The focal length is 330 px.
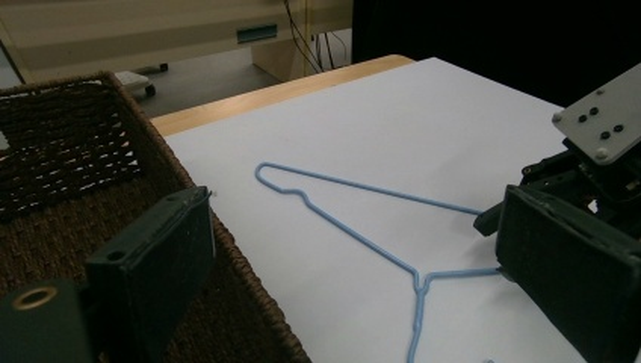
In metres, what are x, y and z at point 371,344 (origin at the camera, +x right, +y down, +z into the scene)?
(0.037, 0.119, 0.240)

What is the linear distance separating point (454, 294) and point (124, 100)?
12.39 inches

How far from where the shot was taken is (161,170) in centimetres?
23.5

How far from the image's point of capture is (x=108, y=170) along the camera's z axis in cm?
33.9

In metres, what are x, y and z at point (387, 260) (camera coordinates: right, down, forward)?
(0.061, 0.072, 0.298)

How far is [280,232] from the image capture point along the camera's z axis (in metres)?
0.317

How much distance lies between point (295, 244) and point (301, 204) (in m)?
0.052

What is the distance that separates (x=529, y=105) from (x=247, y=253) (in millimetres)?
533

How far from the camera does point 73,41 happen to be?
1137mm

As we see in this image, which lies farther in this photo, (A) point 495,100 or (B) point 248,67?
(B) point 248,67

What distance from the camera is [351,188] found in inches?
14.61

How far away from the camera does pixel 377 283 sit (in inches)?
10.98

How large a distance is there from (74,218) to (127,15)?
3.930ft

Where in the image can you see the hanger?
(356, 235)

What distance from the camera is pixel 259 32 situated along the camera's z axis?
1548mm

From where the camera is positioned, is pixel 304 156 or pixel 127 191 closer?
pixel 127 191

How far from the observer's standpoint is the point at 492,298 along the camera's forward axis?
0.893 feet

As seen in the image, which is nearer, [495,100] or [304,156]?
[304,156]
